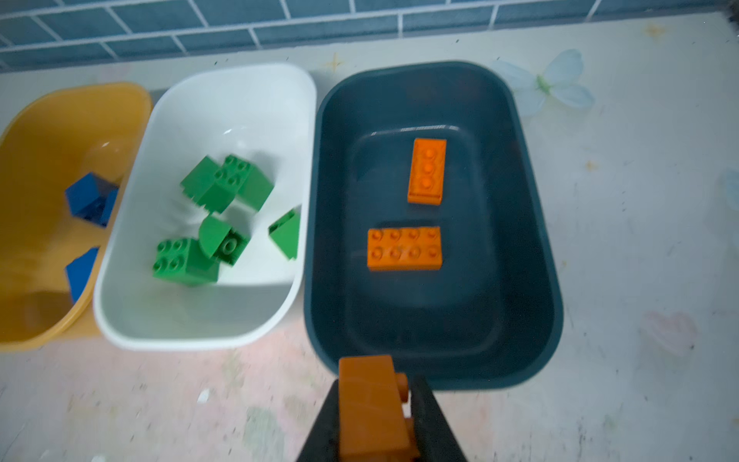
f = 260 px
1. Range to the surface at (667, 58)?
28.9 cm.
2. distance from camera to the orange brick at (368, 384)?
8.0 cm.
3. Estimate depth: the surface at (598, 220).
24.1 cm.
